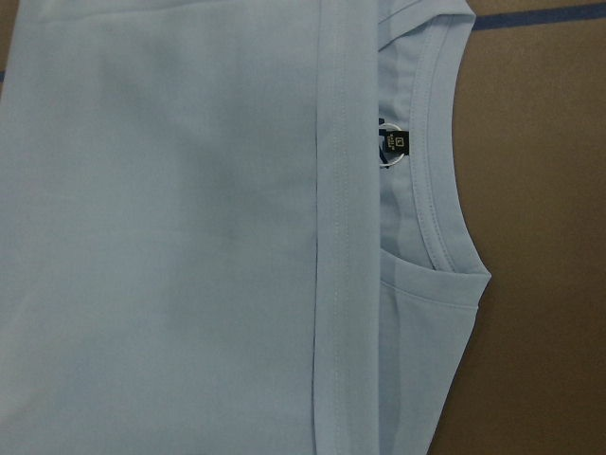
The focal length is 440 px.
Point (397, 47) and point (401, 103): distance? [m] 0.039 m
Point (505, 230) and point (171, 410): distance? [m] 0.222 m
Point (74, 139) and point (341, 402): distance? [m] 0.263 m
Distance of point (124, 316) from the lens? [m] 0.286 m
Tell me the distance between the camera and point (341, 402). [m] 0.244 m
Depth reading at point (401, 103)? [m] 0.272 m
Which one's nearer, point (171, 410) or point (74, 139)? point (171, 410)
i need the depth for point (505, 230)
[m] 0.245 m
